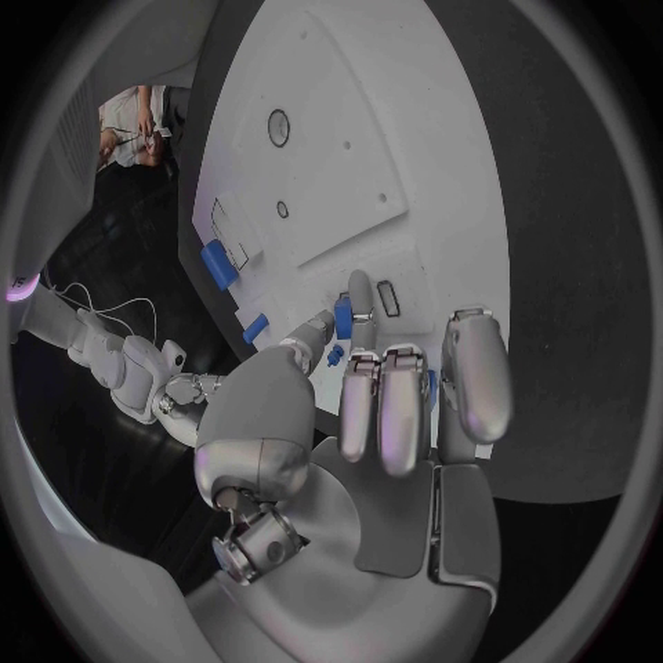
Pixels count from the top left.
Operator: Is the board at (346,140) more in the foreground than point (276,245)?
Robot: Yes
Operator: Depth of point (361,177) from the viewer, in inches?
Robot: 3.4 in
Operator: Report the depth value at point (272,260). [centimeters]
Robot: 18.3 cm
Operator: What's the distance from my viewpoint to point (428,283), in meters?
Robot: 0.105 m
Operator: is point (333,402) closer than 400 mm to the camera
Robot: Yes
